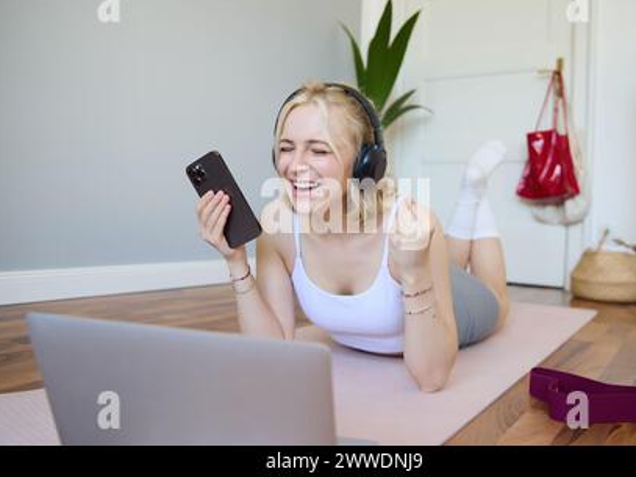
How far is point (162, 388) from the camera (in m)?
0.559
